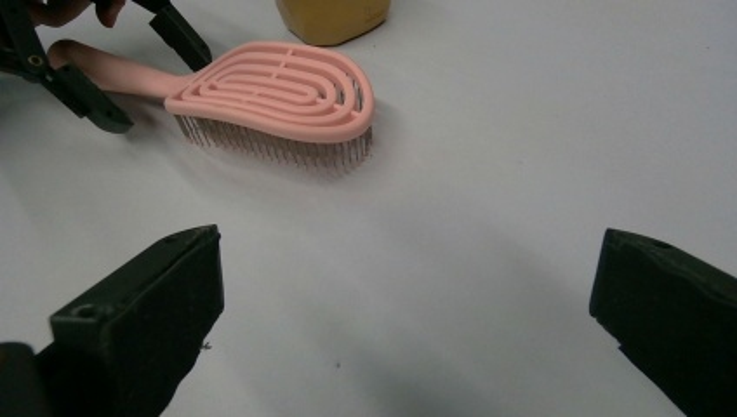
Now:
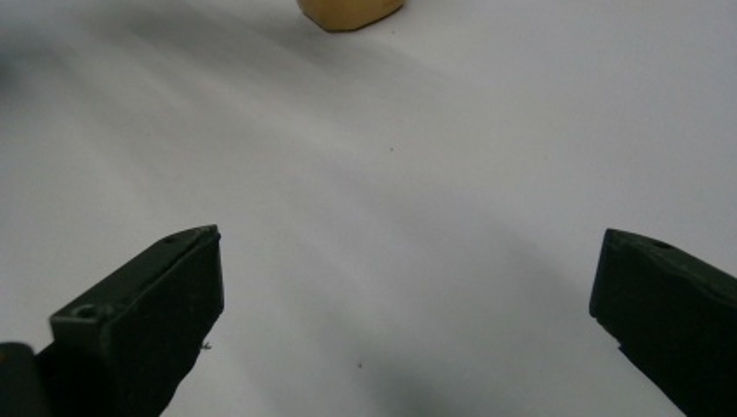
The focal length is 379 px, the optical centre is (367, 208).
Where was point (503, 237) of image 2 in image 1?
[495, 244]
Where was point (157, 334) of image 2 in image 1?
on the gripper
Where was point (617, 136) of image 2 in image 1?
[606, 137]
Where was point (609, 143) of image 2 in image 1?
[597, 144]
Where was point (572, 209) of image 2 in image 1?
[565, 212]
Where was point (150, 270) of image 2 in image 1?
on the gripper
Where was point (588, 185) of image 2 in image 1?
[579, 187]
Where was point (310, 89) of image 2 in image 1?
hidden
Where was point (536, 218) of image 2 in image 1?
[528, 223]
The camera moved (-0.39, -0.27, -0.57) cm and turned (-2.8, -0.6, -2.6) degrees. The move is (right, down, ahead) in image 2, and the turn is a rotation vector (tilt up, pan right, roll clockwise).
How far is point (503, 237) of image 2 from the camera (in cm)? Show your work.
Match in image 1: (495, 244)
Lens distortion: small
Without the rotation = (495, 244) rotated by (2.8, 0.6, 2.6) degrees = (498, 231)
Disparity in y = 231 − 237 = -6 px, too small to triangulate
Depth ≈ 16.3 cm
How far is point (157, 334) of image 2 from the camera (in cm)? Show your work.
Match in image 1: it moves with the camera, so can't triangulate
Depth ≈ 6.4 cm
